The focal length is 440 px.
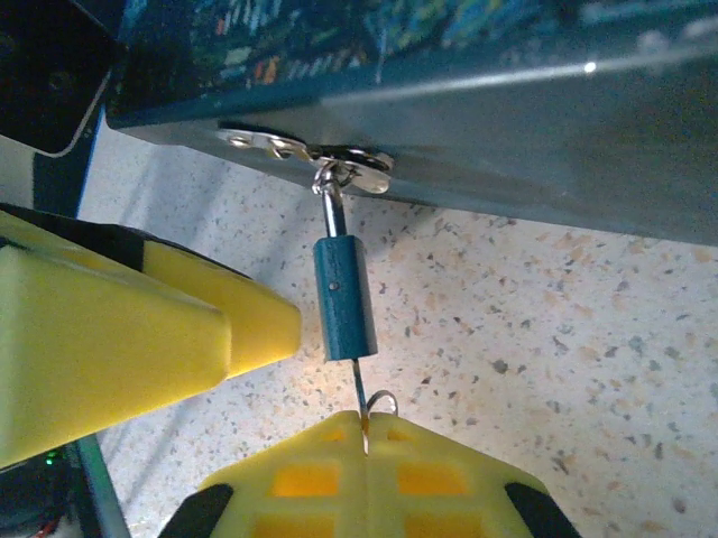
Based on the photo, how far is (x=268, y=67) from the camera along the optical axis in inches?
2.67

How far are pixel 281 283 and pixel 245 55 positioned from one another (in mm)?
118

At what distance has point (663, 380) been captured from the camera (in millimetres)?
83

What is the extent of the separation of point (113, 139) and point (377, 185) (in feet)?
1.519

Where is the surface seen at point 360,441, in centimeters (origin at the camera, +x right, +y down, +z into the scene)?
(0.0, 3.0, 7.7)

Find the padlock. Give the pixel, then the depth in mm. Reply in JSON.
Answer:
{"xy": [341, 298], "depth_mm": 86}

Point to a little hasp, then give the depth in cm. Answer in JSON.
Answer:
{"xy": [303, 148], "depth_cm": 8.3}

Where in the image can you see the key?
[357,387]

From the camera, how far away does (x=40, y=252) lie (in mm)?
72

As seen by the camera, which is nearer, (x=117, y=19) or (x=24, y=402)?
(x=24, y=402)

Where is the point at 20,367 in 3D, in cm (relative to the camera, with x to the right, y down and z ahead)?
(-5.2, 1.4, 6.6)

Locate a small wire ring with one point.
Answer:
(383,402)

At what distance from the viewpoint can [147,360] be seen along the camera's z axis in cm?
7.8

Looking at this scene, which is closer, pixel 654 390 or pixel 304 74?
pixel 304 74

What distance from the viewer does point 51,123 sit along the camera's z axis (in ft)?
0.430

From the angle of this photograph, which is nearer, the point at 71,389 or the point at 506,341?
the point at 71,389

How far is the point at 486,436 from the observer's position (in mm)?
107

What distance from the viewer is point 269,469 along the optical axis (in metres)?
0.069

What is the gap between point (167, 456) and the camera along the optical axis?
237mm

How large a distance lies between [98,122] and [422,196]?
0.552 meters
